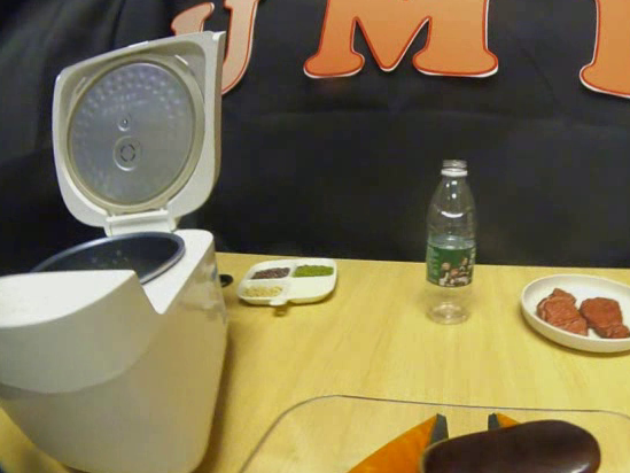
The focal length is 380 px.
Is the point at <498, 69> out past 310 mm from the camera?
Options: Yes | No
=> Yes
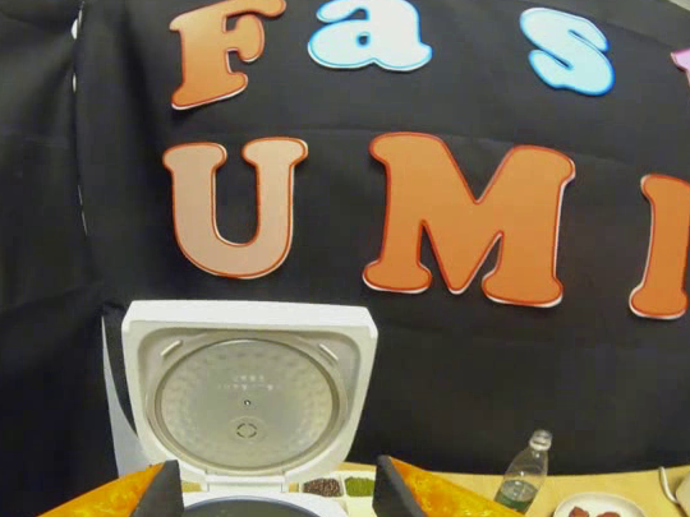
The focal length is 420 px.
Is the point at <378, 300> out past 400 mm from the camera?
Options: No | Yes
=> Yes
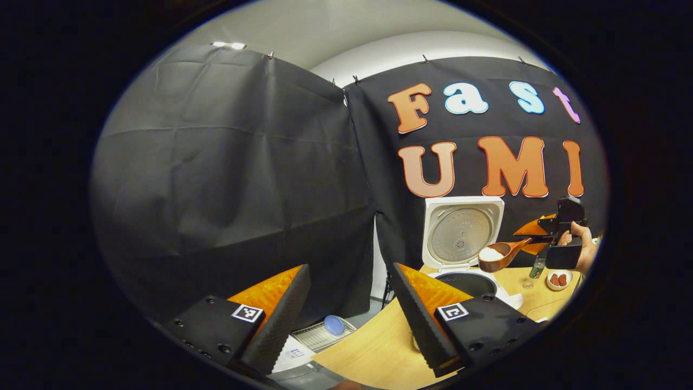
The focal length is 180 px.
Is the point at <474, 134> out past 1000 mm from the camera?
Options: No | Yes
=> No
